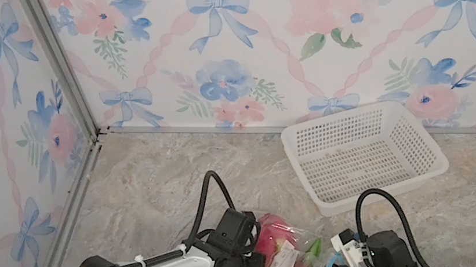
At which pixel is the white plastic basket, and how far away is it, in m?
(355, 159), 1.156 m
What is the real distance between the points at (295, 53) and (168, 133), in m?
0.419
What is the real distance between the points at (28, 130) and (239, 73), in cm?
50.9
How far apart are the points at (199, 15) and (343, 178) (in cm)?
52.5
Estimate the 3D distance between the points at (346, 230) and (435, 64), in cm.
53.3
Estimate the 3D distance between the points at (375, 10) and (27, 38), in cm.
78.5
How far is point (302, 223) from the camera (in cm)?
103.6
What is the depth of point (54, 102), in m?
1.076
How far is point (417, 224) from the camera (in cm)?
103.2
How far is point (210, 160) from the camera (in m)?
1.158
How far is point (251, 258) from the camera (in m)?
0.853
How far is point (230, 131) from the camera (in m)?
1.243
